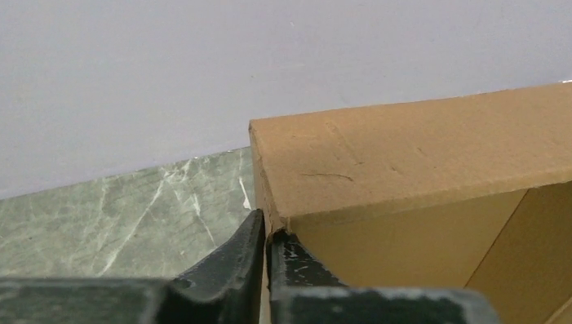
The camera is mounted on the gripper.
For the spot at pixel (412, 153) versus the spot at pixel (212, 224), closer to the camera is the spot at pixel (412, 153).
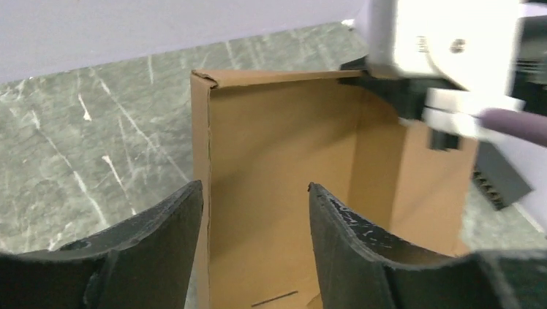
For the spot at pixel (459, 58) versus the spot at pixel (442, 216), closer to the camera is the spot at pixel (459, 58).
